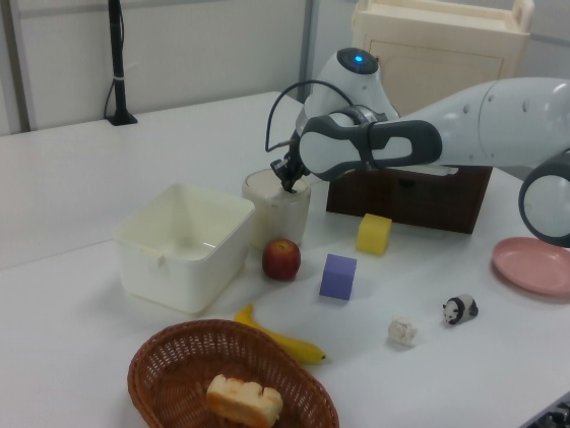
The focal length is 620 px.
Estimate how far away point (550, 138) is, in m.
0.711
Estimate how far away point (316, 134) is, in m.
0.928
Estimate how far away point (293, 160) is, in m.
1.151
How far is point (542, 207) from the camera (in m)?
0.661
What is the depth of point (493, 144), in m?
0.763
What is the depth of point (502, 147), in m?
0.757
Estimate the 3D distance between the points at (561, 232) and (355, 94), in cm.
43.1
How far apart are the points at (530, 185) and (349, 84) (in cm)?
38.3
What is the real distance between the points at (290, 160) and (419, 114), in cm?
37.2
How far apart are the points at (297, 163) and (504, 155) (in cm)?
47.8
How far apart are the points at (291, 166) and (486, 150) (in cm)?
46.1
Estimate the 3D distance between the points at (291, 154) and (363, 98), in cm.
21.6
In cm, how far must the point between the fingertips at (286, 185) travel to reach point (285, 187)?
1.5
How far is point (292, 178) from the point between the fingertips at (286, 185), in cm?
5.3
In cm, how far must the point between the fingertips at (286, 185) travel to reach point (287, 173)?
5.5
